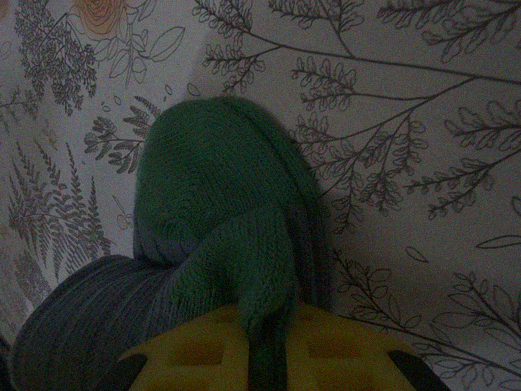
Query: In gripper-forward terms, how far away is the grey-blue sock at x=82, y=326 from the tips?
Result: That'd be 0.5 cm.
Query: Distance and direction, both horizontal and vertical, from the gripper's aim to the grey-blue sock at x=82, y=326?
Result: 5.9 cm left and 1.0 cm down, roughly.
